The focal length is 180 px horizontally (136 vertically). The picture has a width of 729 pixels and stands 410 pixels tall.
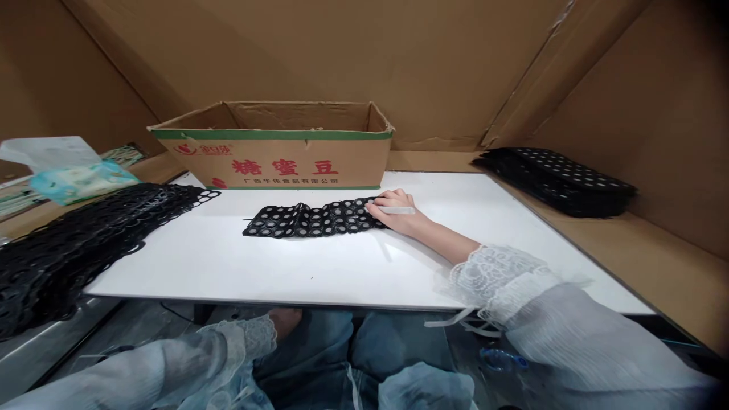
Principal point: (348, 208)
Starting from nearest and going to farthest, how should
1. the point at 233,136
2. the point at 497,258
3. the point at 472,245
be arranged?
the point at 497,258
the point at 472,245
the point at 233,136

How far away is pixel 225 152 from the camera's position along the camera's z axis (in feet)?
1.083

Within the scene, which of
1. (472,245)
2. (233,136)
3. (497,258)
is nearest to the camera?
(497,258)

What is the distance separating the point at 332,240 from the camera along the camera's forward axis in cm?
29.4

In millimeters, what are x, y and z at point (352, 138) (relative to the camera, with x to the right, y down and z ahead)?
(6, -157, 302)

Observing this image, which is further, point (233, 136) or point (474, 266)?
point (233, 136)

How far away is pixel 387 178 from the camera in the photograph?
1.536ft

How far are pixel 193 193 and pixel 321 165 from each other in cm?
30.5

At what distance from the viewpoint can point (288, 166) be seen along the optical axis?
35.4cm

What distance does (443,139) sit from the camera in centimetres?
57.8

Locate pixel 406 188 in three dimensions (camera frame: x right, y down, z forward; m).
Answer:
(0.137, -0.064, 0.428)

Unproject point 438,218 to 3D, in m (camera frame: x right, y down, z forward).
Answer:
(0.167, 0.024, 0.333)

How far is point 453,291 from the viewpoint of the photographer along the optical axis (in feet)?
0.680

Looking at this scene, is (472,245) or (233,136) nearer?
(472,245)

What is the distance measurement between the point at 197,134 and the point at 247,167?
0.317 feet

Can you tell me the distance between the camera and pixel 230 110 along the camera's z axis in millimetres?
506

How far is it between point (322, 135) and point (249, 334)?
44.5 cm

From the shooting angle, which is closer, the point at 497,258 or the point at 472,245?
the point at 497,258

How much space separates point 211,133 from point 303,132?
0.156 metres

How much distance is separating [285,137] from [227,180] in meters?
0.200

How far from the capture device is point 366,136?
30.0 cm

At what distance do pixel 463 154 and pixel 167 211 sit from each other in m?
0.799

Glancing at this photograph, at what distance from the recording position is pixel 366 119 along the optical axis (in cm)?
52.6
